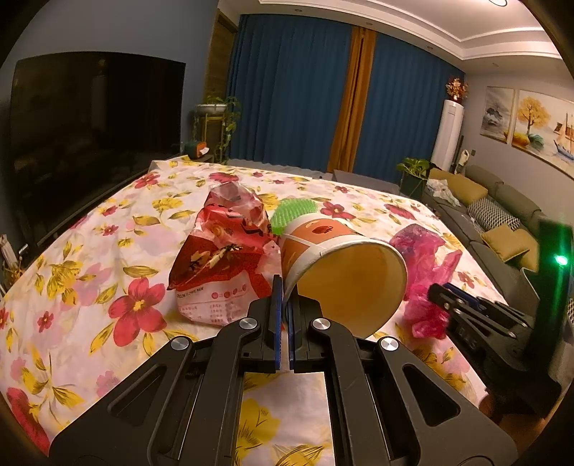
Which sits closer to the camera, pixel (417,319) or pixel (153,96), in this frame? Pixel (417,319)
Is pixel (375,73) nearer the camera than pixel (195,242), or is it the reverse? Pixel (195,242)
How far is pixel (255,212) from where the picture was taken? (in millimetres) 258 mm
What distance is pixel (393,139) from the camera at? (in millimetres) 2789 mm
